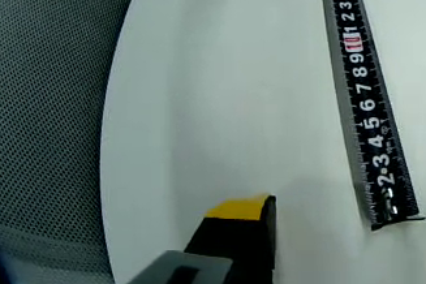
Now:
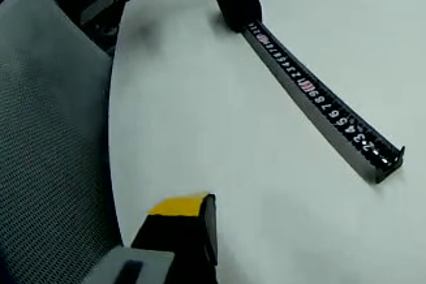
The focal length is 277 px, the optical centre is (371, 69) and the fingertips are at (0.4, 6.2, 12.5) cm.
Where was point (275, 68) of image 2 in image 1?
out of view
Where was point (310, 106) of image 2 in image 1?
[342, 76]
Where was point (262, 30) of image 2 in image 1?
out of view
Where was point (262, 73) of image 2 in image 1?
out of view
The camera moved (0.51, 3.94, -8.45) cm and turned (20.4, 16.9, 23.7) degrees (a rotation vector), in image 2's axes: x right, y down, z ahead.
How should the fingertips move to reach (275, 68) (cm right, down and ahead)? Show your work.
Match in image 1: out of view, so can't triangulate
Estimated depth ≈ 25.6 cm
Right of the camera ≈ -9.3 cm
Down from the camera ≈ -0.1 cm
From the fingertips = (right, down, depth) - fingertips = (-9.3, -0.1, 25.6) - (0.4, 6.2, 12.5) = (-9.7, -6.3, 13.1) cm
Between the fingers? no
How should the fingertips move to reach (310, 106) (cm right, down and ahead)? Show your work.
Match in image 1: (342, 76)
Lens distortion: small
Without the rotation = (342, 76) rotated by (-20.4, -16.9, -23.7) degrees = (278, 215)
Parallax in y = 215 - 106 = 109 px
Pixels from centre = 215 - 69 = 146 px
Depth = (focal length × move down - pixels from centre × move ahead) / parallax = (277 × 3.94 - 146 × (-8.45)) / 109 = (1091.38 - (-1233.7)) / 109 = 2325.08 / 109 = 21.3 cm
Right of the camera = (x - centre x) × depth / focal length = (310 - 371) × 21.3 / 277 = -4.7 cm
Down from the camera = (y - centre y) × depth / focal length = (106 - 69) × 21.3 / 277 = 2.8 cm
From the fingertips = (right, down, depth) - fingertips = (-4.7, 2.8, 21.3) - (0.4, 6.2, 12.5) = (-5.1, -3.4, 8.8) cm
Between the fingers? no
